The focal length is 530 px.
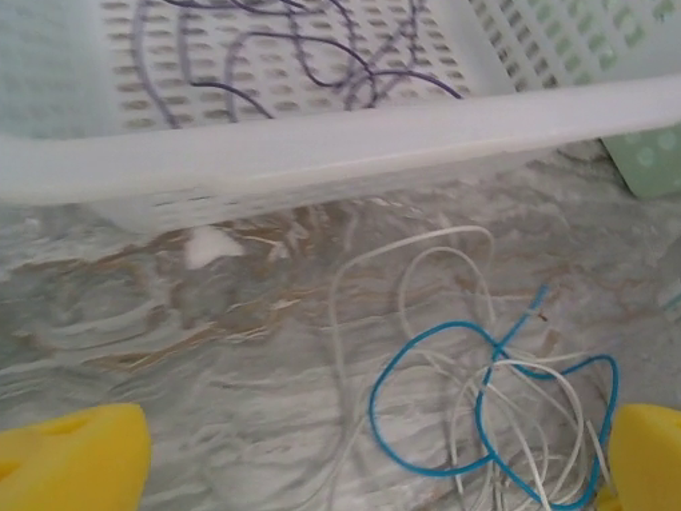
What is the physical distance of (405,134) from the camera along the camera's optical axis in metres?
0.12

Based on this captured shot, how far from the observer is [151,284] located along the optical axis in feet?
0.66

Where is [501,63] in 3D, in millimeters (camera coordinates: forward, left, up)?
(265, -84, 100)

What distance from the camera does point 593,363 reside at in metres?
0.23

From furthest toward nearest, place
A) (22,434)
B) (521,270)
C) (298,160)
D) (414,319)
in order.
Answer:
(521,270) → (414,319) → (298,160) → (22,434)

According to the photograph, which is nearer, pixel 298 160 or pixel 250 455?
pixel 298 160

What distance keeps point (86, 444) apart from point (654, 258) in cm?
27.0

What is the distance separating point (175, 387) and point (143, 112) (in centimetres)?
11.3

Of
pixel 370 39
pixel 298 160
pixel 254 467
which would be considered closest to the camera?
pixel 298 160

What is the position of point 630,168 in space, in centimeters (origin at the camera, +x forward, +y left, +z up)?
(26.6, -15.4, 4.6)

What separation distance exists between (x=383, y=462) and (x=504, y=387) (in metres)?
0.06

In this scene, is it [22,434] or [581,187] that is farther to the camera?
[581,187]

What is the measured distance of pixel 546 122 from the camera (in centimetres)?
13.3

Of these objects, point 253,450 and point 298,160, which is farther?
point 253,450

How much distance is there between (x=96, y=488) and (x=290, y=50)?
0.717 ft

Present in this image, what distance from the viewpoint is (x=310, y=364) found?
20.1 cm

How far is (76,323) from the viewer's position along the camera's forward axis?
0.621ft

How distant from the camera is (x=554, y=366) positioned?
0.22m

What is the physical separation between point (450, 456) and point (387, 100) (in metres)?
0.16

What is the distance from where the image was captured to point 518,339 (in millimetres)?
224

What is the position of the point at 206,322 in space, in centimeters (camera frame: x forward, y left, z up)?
(19.9, 5.0, -2.5)

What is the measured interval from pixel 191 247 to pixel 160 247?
0.01m

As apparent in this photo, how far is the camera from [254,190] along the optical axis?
4.33 inches
